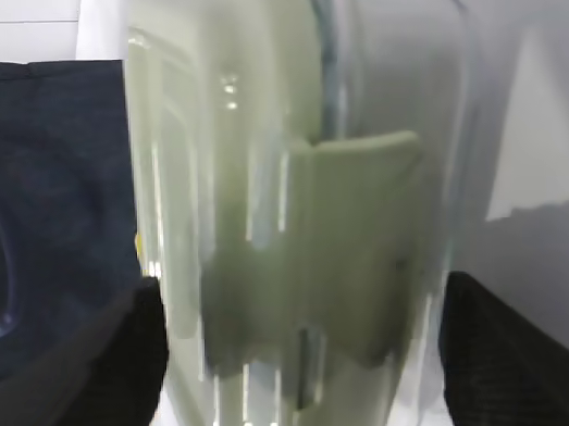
**Question:** Tell me whether the surface at column 45, row 92 is closer to the camera than the surface at column 503, row 184.
[1] Yes [2] No
**Answer:** 2

**Question:** Checking: how far is the surface at column 544, row 188 from my camera right now?
[1] 0.21 meters [2] 0.10 meters [3] 0.02 meters [4] 0.05 meters
**Answer:** 2

**Question:** The surface at column 474, row 225 — depth?
[1] 0.18 meters [2] 0.12 meters
**Answer:** 2

**Question:** Quick one: depth of the surface at column 512, row 25?
[1] 0.35 meters [2] 0.65 meters [3] 0.19 meters [4] 0.10 meters
**Answer:** 4

**Question:** Give me the direct distance from the surface at column 45, row 92 to the surface at column 474, row 225.
[1] 0.23 meters [2] 0.38 meters [3] 0.14 meters
**Answer:** 2

**Question:** Depth of the surface at column 556, row 77 from the viewer?
[1] 0.03 meters [2] 0.06 meters [3] 0.10 meters
**Answer:** 3

**Question:** Between the surface at column 556, row 77 and the surface at column 544, row 188, what's the distance (meters)?
**Answer:** 0.02 meters

